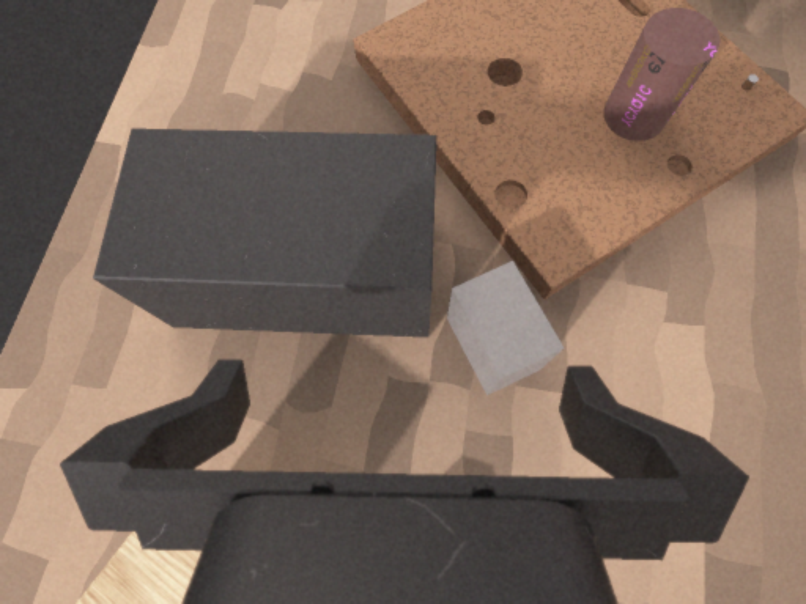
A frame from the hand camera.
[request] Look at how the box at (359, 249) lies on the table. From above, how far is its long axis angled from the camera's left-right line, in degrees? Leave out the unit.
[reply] 3
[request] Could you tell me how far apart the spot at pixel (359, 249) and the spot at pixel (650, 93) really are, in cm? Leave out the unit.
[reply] 16
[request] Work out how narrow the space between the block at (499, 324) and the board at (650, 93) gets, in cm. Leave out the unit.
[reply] 2
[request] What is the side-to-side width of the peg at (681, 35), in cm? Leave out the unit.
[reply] 3
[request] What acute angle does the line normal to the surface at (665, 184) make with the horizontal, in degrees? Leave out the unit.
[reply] 90
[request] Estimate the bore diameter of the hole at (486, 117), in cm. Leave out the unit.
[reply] 1
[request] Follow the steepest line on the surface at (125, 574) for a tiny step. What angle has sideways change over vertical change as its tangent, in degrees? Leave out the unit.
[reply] 90
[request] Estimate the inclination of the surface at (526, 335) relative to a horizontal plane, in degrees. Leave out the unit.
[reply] 0
